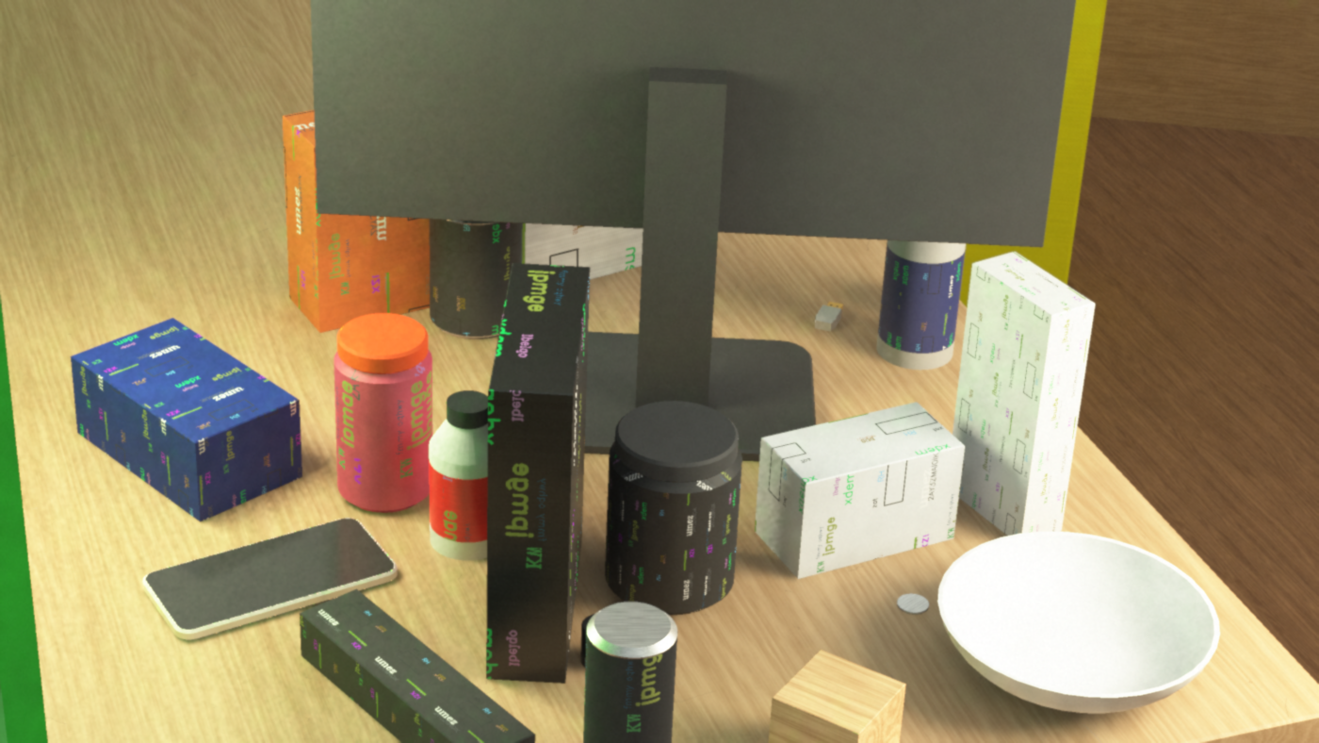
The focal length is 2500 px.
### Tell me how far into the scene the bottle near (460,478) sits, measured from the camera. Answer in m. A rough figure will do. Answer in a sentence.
The distance between the lens and the bottle near (460,478) is 1.7 m.

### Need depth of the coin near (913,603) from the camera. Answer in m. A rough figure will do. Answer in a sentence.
From the look of it, the coin near (913,603) is 1.7 m from the camera.

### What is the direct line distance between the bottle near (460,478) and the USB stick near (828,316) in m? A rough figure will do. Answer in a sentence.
The straight-line distance between the bottle near (460,478) and the USB stick near (828,316) is 0.4 m.

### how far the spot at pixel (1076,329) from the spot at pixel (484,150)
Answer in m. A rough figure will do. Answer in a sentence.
Between the spot at pixel (1076,329) and the spot at pixel (484,150), the distance is 0.4 m.

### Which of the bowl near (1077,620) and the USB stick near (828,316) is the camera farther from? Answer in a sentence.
Of the pair the bowl near (1077,620) and the USB stick near (828,316), the one farther out is the USB stick.

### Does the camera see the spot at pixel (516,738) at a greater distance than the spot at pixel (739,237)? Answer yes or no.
No

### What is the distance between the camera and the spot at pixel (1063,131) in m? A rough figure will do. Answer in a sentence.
The spot at pixel (1063,131) lies at roughly 3.5 m from the camera.

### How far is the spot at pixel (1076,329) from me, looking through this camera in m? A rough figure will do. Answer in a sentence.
The photo places the spot at pixel (1076,329) at a depth of 1.7 m.

